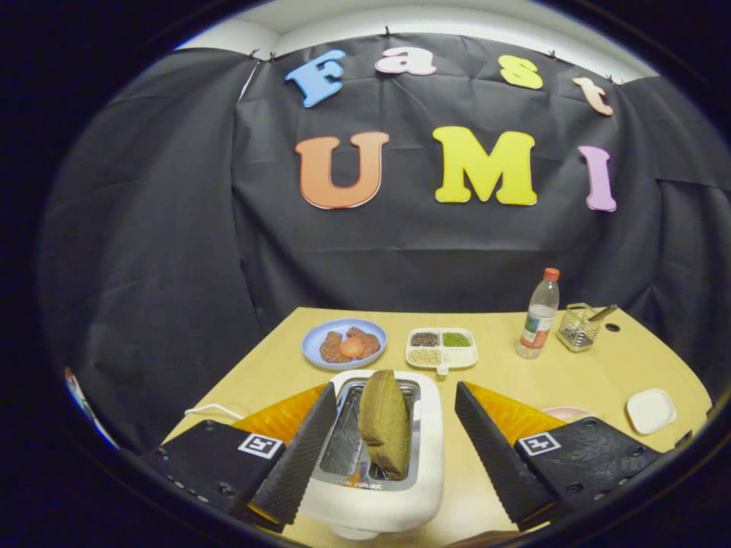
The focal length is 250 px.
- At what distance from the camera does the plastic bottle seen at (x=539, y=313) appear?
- Estimated at 401 mm.
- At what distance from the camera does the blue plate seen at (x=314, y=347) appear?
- Estimated at 547 mm.
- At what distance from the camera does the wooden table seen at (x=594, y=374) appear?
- Estimated at 308 mm.
